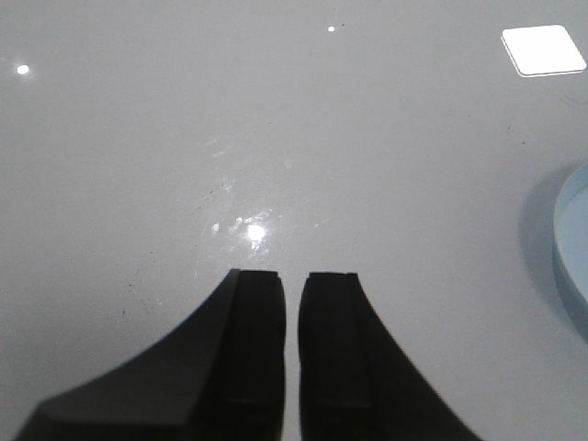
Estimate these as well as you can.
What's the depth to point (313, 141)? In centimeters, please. 41.0 cm
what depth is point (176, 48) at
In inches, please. 19.2 in
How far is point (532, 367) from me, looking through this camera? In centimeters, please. 29.8 cm
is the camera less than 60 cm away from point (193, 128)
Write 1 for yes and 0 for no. 1
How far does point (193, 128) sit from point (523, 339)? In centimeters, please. 32.0 cm
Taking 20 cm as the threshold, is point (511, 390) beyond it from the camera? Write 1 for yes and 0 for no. 1
